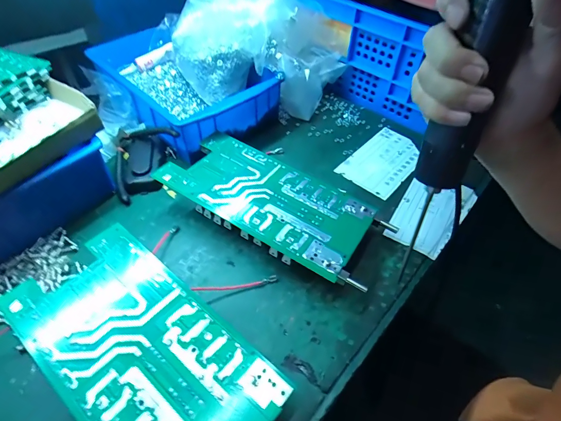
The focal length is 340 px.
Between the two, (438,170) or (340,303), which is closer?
(438,170)

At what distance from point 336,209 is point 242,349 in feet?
0.647

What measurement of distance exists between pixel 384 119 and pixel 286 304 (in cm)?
38.5

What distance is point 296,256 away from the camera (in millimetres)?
367

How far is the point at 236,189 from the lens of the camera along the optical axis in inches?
16.81

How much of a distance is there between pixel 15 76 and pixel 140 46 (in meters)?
0.291

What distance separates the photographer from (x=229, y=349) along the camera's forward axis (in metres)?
0.304

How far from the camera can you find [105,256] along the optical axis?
35.8 centimetres

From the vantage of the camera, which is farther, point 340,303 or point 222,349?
point 340,303

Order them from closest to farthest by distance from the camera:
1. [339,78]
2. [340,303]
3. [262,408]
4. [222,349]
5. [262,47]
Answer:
[262,408] → [222,349] → [340,303] → [262,47] → [339,78]

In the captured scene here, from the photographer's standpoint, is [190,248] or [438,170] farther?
[190,248]

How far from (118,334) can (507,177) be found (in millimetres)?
360

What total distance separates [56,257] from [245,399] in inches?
11.13

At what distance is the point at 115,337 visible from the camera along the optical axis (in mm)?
304

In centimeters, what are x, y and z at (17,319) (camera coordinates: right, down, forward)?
(-23.8, 9.9, 30.9)

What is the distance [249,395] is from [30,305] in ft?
0.725

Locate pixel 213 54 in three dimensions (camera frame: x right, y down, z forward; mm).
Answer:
(-100, -234, 513)

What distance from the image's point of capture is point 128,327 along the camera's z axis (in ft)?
1.022

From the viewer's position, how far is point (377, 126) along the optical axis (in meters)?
0.589

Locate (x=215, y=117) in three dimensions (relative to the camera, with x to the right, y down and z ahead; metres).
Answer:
(-0.092, -0.132, 0.487)

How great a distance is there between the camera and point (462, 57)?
7.62 inches

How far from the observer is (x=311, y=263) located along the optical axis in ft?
1.186

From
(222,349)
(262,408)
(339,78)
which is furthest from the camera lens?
(339,78)
